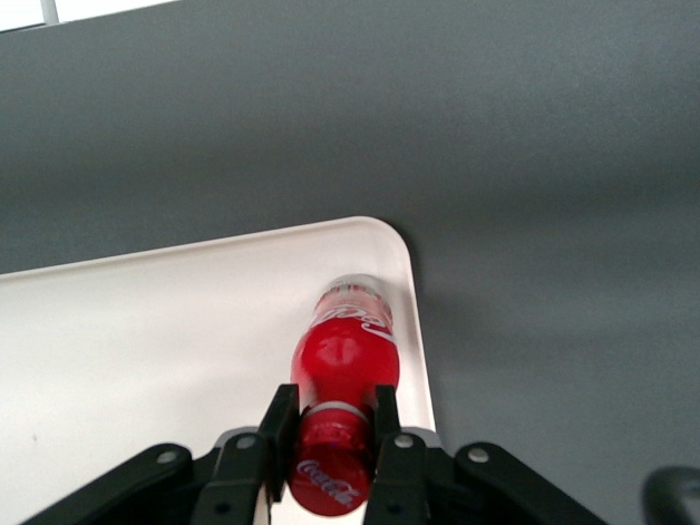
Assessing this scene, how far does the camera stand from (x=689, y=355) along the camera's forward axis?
29.3 centimetres

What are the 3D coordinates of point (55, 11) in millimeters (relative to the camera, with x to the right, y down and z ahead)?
(-214, -182, 312)

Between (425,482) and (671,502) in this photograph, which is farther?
(671,502)

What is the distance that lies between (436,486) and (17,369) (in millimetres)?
356

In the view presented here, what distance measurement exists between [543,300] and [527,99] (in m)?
0.14

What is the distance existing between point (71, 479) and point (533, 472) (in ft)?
1.18

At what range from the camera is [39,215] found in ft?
1.05

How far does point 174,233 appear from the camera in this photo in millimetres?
315

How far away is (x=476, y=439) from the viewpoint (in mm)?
305

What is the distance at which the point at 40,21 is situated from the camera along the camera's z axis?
31.3 centimetres

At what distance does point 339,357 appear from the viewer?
16.0 cm

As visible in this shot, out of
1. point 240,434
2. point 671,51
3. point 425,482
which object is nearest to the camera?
point 425,482

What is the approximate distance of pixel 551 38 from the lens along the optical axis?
0.29m

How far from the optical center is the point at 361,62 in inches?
11.84

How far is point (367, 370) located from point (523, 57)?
254 mm

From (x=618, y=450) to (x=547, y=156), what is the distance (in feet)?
0.70

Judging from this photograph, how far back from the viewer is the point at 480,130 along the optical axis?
0.30 metres

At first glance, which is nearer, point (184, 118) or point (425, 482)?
point (425, 482)

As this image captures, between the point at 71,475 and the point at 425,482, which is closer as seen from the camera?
the point at 425,482

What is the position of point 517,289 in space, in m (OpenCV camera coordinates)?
(0.118, 0.019, 0.299)

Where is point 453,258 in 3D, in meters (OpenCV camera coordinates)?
(0.073, -0.003, 0.302)

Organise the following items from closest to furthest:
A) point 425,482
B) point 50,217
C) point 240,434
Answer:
point 425,482
point 240,434
point 50,217

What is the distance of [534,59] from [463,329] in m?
0.20
